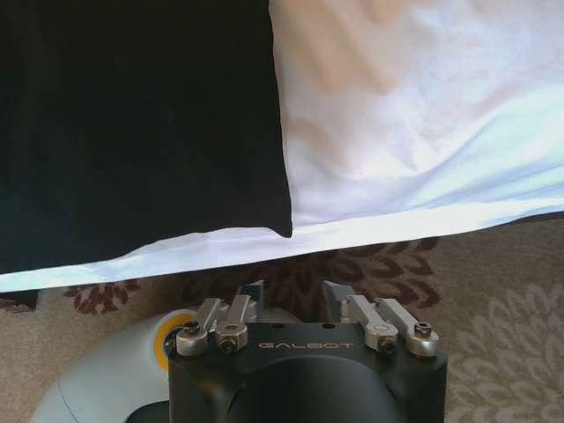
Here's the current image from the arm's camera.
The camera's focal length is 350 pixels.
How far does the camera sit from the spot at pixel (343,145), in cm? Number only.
23.5
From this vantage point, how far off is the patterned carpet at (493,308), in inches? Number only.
24.5
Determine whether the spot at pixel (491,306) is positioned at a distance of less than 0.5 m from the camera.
no
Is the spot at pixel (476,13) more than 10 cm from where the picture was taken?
yes
